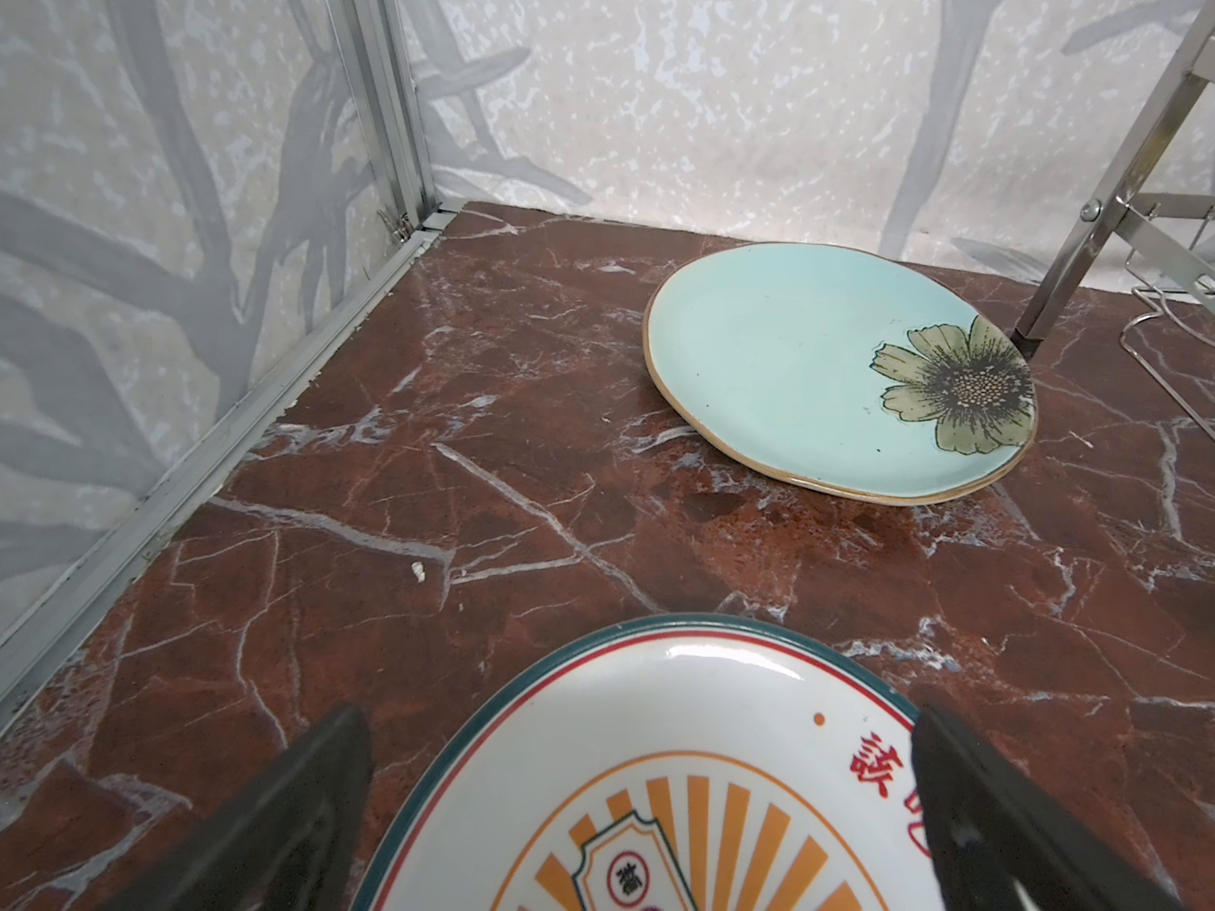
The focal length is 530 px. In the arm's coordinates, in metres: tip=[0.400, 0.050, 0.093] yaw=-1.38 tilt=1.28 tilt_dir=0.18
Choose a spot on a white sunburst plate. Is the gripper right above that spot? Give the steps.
White sunburst plate: pixel (685, 766)
Where the gripper would land: (630, 849)
Gap right in the picture ≈ 0.016 m
Gap up in the picture ≈ 0.019 m
Picture right, in the arm's axes = (cos(yaw), sin(yaw)) = (cos(-1.38), sin(-1.38)) = (0.190, -0.982)
Picture up, in the arm's axes = (-sin(yaw), cos(yaw)) = (0.982, 0.190)
Move = gap right · picture right + gap up · picture up = 0.016 · (0.190, -0.982) + 0.019 · (0.982, 0.190) = (0.022, -0.012) m
Goal = tip + move = (0.400, 0.050) + (0.022, -0.012) = (0.422, 0.038) m
Distance to move = √(0.022² + (-0.012)²) = 0.025 m
Lined up (within 0.02 m)? 0.025 ≥ 0.02, so no
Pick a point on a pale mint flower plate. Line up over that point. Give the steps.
Pale mint flower plate: pixel (828, 363)
Where the gripper would land: (630, 849)
Gap right in the picture ≈ 0.106 m
Gap up in the picture ≈ 0.204 m
Picture right, in the arm's axes = (cos(yaw), sin(yaw)) = (cos(-1.38), sin(-1.38)) = (0.190, -0.982)
Picture up, in the arm's axes = (-sin(yaw), cos(yaw)) = (0.982, 0.190)
Move = gap right · picture right + gap up · picture up = 0.106 · (0.190, -0.982) + 0.204 · (0.982, 0.190) = (0.220, -0.065) m
Goal = tip + move = (0.400, 0.050) + (0.220, -0.065) = (0.620, -0.015) m
Distance to move = √(0.220² + (-0.065)²) = 0.229 m
Lined up before the move (within 0.02 m)? 0.229 ≥ 0.02, so no
